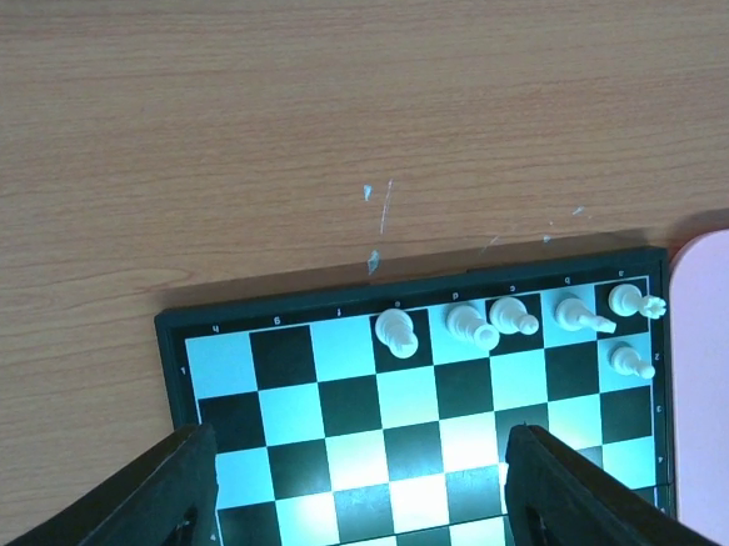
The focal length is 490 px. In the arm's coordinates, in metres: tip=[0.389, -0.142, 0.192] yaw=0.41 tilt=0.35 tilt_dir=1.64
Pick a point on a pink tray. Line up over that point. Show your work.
Pink tray: at (718, 270)
Where the gripper would land: (326, 313)
Error right in the image ≈ 0.236 m
Error up in the image ≈ 0.018 m
Image right, in the arm's axes = (cos(yaw), sin(yaw)) = (cos(0.41), sin(0.41)) = (0.917, 0.399)
Image up, in the arm's axes = (-sin(yaw), cos(yaw)) = (-0.399, 0.917)
Move = error right × image right + error up × image up = 0.236 × (0.917, 0.399) + 0.018 × (-0.399, 0.917) = (0.209, 0.111) m
New position = tip + move = (0.389, -0.142) + (0.209, 0.111) = (0.598, -0.031) m
Length of the move = √(0.209² + 0.111²) = 0.237 m
Lined up already (within 0.02 m)? 0.237 ≥ 0.02, so no
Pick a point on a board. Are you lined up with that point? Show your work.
Board: at (361, 464)
Where the gripper would land: (326, 313)
Error right in the image ≈ 0.019 m
Error up in the image ≈ -0.085 m
Image right, in the arm's axes = (cos(yaw), sin(yaw)) = (cos(0.41), sin(0.41)) = (0.917, 0.399)
Image up, in the arm's axes = (-sin(yaw), cos(yaw)) = (-0.399, 0.917)
Move = error right × image right + error up × image up = 0.019 × (0.917, 0.399) + (-0.085) × (-0.399, 0.917) = (0.051, -0.070) m
New position = tip + move = (0.389, -0.142) + (0.051, -0.070) = (0.440, -0.212) m
Length of the move = √(0.051² + (-0.070)²) = 0.087 m
Lined up (within 0.02 m)? 0.087 ≥ 0.02, so no
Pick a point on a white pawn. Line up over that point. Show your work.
White pawn: at (393, 325)
Where the gripper would land: (326, 313)
Error right in the image ≈ 0.034 m
Error up in the image ≈ -0.005 m
Image right, in the arm's axes = (cos(yaw), sin(yaw)) = (cos(0.41), sin(0.41)) = (0.917, 0.399)
Image up, in the arm's axes = (-sin(yaw), cos(yaw)) = (-0.399, 0.917)
Move = error right × image right + error up × image up = 0.034 × (0.917, 0.399) + (-0.005) × (-0.399, 0.917) = (0.033, 0.009) m
New position = tip + move = (0.389, -0.142) + (0.033, 0.009) = (0.422, -0.133) m
Length of the move = √(0.033² + 0.009²) = 0.034 m
Lined up already (within 0.02 m)? 0.034 ≥ 0.02, so no
